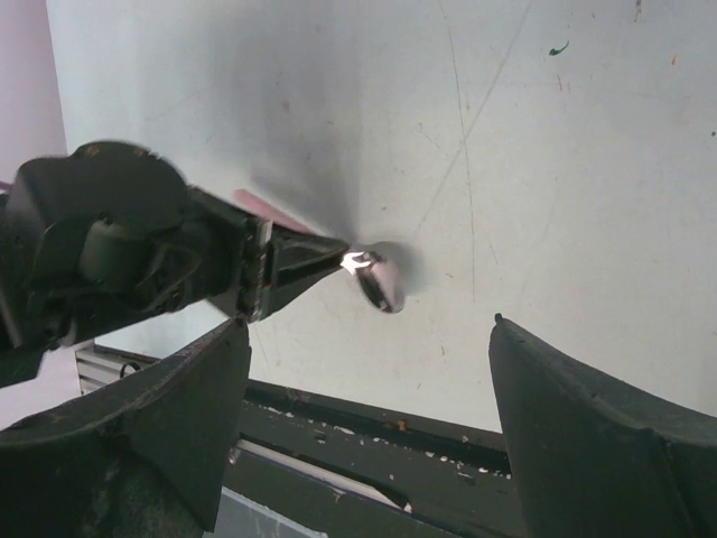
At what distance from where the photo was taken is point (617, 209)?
27.5 centimetres

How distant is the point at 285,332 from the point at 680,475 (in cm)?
44.1

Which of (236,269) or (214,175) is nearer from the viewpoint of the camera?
(236,269)

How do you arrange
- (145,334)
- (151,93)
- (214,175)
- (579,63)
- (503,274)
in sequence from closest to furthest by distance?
(579,63), (503,274), (214,175), (151,93), (145,334)

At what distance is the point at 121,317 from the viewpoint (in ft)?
0.909

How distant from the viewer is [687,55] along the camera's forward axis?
9.59 inches

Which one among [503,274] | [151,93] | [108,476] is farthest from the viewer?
[151,93]

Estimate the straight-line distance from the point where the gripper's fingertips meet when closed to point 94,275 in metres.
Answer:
0.159

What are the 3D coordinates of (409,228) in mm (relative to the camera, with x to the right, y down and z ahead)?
(39, -31, 370)

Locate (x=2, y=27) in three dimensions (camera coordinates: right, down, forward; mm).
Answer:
(-550, -374, 759)

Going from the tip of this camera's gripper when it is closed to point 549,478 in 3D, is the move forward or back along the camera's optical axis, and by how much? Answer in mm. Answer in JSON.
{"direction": "back", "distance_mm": 52}

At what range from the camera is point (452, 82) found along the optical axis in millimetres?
331

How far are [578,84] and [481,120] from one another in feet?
0.210

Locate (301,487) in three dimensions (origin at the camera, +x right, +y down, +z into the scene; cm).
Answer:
(-5.7, 22.1, 49.0)

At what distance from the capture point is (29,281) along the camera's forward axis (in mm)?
224

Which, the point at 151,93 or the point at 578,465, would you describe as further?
the point at 151,93

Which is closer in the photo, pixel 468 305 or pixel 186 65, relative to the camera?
pixel 468 305

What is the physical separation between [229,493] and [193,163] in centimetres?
39.1

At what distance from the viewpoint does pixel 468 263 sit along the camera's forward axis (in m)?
0.342

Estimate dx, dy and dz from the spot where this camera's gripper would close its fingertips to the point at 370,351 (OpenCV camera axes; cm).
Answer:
(0.7, 5.3, 26.4)

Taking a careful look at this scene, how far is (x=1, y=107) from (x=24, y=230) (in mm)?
716

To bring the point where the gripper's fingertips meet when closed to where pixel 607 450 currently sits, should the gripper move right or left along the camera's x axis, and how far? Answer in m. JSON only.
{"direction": "right", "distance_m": 0.036}

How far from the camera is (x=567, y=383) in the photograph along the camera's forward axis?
0.091 metres

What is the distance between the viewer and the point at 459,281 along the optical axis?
0.348 meters

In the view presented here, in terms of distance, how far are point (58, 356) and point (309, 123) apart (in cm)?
68.1

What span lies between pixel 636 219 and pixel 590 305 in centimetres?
5.8

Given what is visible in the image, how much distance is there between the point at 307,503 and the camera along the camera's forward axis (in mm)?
488
